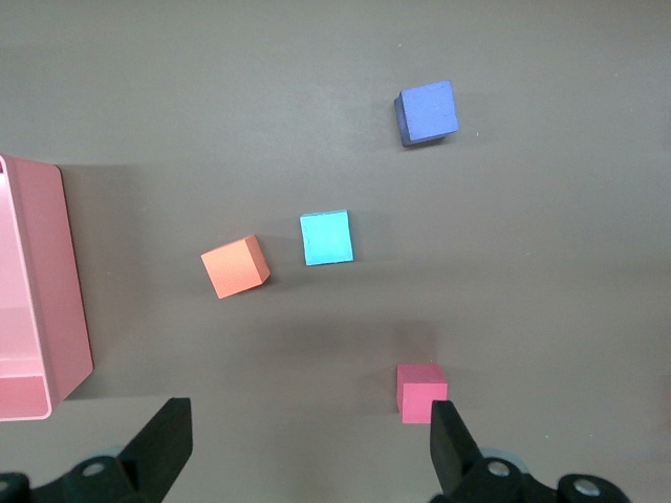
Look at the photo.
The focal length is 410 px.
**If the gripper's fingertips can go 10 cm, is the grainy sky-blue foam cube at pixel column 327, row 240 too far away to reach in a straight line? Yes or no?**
yes

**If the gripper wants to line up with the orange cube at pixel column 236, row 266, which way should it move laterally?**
left

